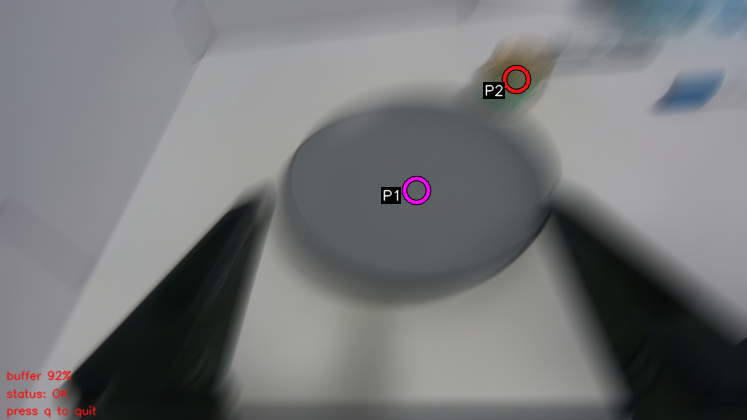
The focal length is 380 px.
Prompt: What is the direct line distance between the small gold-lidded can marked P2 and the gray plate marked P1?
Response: ~0.157 meters

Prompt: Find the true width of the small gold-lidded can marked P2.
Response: ~0.057 meters

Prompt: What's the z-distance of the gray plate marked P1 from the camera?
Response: ~0.327 meters

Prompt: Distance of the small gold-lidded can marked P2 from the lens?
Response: ~0.368 meters

